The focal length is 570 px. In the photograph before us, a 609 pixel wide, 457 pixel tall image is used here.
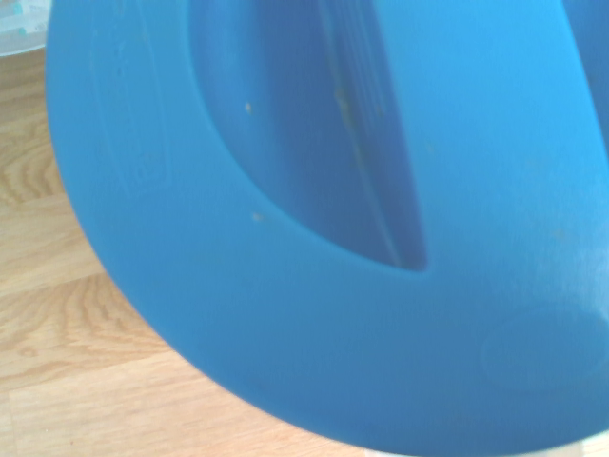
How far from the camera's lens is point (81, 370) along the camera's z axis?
31.3 centimetres

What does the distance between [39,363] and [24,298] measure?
0.036m

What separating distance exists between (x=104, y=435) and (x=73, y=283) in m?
0.083

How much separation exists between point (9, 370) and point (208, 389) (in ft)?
0.349

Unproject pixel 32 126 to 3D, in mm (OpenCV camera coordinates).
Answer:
(-158, -61, 339)

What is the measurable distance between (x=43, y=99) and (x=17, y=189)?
0.056m

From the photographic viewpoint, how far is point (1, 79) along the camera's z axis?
345 millimetres

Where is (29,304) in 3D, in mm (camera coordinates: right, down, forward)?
(-151, 41, 319)

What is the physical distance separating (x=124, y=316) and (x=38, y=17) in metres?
0.165

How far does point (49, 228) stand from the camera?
1.075 feet

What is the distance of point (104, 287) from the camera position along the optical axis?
12.69 inches

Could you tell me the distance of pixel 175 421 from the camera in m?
0.310

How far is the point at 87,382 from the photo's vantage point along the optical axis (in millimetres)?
312

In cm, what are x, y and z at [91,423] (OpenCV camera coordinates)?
(-11.2, 10.2, 30.8)

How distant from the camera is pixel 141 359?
31.5 centimetres

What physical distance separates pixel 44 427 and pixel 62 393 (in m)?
0.019

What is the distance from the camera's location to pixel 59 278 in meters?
0.322

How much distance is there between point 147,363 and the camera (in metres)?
0.315
